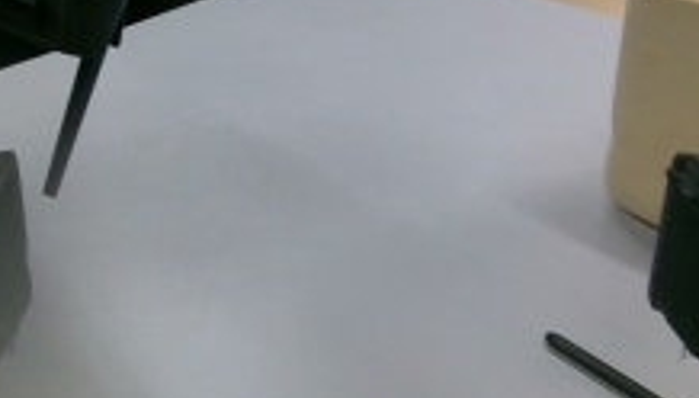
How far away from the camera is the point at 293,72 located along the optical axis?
46.8 centimetres

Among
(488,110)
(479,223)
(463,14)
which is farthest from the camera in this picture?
(463,14)

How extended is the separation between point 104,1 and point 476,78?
0.29 meters

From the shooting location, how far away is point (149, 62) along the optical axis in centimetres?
50.0

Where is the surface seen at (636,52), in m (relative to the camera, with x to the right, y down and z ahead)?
(0.111, -0.058, 0.280)

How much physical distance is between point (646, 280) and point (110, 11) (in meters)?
0.23

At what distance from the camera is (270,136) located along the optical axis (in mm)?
407

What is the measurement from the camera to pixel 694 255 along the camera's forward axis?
8.8 centimetres

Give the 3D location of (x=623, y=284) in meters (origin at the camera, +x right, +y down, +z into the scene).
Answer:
(0.109, 0.033, 0.298)

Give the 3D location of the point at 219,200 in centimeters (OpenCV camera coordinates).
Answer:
(-6.8, 0.1, 36.2)

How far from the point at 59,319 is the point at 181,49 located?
0.879ft

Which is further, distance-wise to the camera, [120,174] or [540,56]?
[540,56]

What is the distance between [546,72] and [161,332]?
0.28 meters

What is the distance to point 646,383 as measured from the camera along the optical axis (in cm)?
26.0

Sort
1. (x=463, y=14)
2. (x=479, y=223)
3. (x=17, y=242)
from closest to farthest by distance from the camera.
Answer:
1. (x=17, y=242)
2. (x=479, y=223)
3. (x=463, y=14)

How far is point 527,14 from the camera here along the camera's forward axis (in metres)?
0.51

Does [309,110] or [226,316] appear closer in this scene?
[226,316]

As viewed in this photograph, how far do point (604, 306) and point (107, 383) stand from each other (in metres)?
0.20

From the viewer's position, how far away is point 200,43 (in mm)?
520

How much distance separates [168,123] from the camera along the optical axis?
42.7cm

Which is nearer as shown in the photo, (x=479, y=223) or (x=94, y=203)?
(x=479, y=223)

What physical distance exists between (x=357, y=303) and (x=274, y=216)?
0.236ft

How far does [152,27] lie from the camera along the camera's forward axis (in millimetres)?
557
